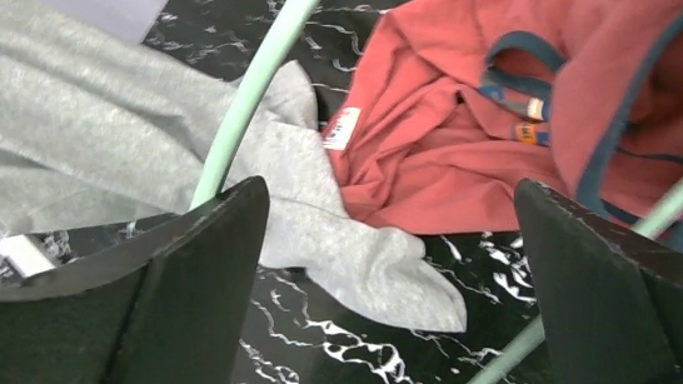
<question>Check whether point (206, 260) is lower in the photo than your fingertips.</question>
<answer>Yes</answer>
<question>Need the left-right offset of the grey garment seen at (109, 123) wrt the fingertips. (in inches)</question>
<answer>9.4 in to the left</answer>
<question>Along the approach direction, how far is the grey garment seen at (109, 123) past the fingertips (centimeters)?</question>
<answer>About 17.7 cm</answer>
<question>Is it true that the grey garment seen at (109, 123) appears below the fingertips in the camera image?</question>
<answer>No</answer>
